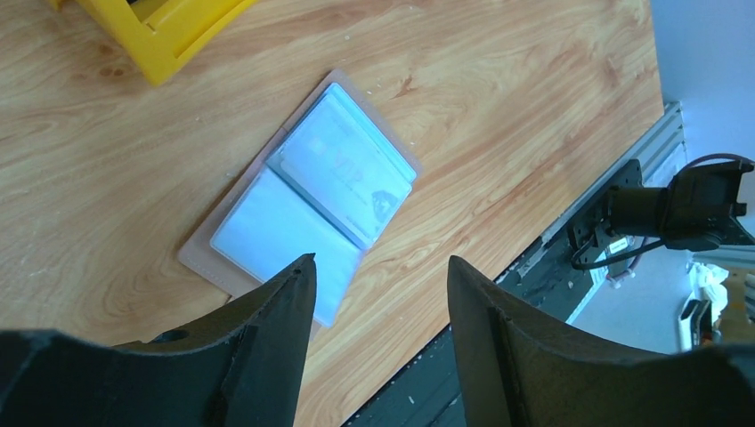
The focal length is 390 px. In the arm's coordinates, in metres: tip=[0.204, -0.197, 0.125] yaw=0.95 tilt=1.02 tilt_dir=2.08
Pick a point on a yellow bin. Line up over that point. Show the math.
Yellow bin: pixel (161, 28)
Where the gripper would land: (280, 242)
Offset right in the picture ≈ -0.069 m
Offset up in the picture ≈ 0.098 m
Picture right, in the arm's axes = (cos(yaw), sin(yaw)) = (cos(0.95), sin(0.95)) = (0.582, 0.813)
Picture up, in the arm's axes = (-sin(yaw), cos(yaw)) = (-0.813, 0.582)
Move = offset right · picture right + offset up · picture up = -0.069 · (0.582, 0.813) + 0.098 · (-0.813, 0.582) = (-0.120, 0.001) m
New position = tip + move = (0.204, -0.197) + (-0.120, 0.001) = (0.084, -0.196) m
Distance to move = √((-0.120)² + 0.001²) = 0.120 m
Lined up before moving (within 0.02 m)? 0.120 ≥ 0.02, so no
